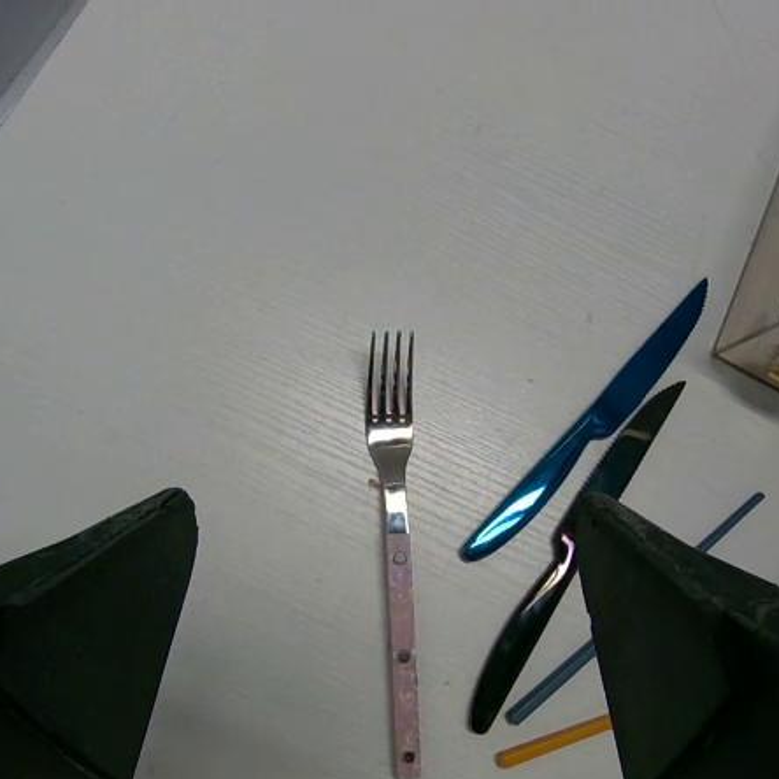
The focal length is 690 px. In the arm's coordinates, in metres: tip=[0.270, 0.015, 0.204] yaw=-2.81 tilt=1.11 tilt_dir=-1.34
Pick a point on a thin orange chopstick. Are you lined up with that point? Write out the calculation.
Thin orange chopstick: at (586, 728)
Where the gripper would land, going straight down: (316, 547)
Error right in the image ~ 0.139 m
Error up in the image ~ -0.089 m
Image right, in the arm's axes = (cos(yaw), sin(yaw)) = (cos(-2.81), sin(-2.81)) = (-0.946, -0.326)
Image up, in the arm's axes = (-sin(yaw), cos(yaw)) = (0.326, -0.946)
Move = error right * image right + error up * image up = 0.139 * (-0.946, -0.326) + (-0.089) * (0.326, -0.946) = (-0.161, 0.039) m
Target = tip + move = (0.270, 0.015) + (-0.161, 0.039) = (0.109, 0.054) m
Distance to move = sqrt((-0.161)**2 + 0.039**2) = 0.166 m
Lined up (within 0.02 m)? 0.166 >= 0.02, so no
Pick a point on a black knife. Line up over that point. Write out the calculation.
Black knife: at (609, 478)
Where the gripper would land, going straight down: (316, 547)
Error right in the image ~ 0.154 m
Error up in the image ~ 0.038 m
Image right, in the arm's axes = (cos(yaw), sin(yaw)) = (cos(-2.81), sin(-2.81)) = (-0.946, -0.326)
Image up, in the arm's axes = (-sin(yaw), cos(yaw)) = (0.326, -0.946)
Move = error right * image right + error up * image up = 0.154 * (-0.946, -0.326) + 0.038 * (0.326, -0.946) = (-0.133, -0.086) m
Target = tip + move = (0.270, 0.015) + (-0.133, -0.086) = (0.137, -0.071) m
Distance to move = sqrt((-0.133)**2 + (-0.086)**2) = 0.158 m
Lined up already (within 0.02 m)? 0.158 >= 0.02, so no
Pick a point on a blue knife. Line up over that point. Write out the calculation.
Blue knife: at (641, 372)
Where the gripper would land, going straight down: (316, 547)
Error right in the image ~ 0.175 m
Error up in the image ~ 0.097 m
Image right, in the arm's axes = (cos(yaw), sin(yaw)) = (cos(-2.81), sin(-2.81)) = (-0.946, -0.326)
Image up, in the arm's axes = (-sin(yaw), cos(yaw)) = (0.326, -0.946)
Move = error right * image right + error up * image up = 0.175 * (-0.946, -0.326) + 0.097 * (0.326, -0.946) = (-0.134, -0.149) m
Target = tip + move = (0.270, 0.015) + (-0.134, -0.149) = (0.136, -0.134) m
Distance to move = sqrt((-0.134)**2 + (-0.149)**2) = 0.200 m
Lined up already (within 0.02 m)? 0.200 >= 0.02, so no
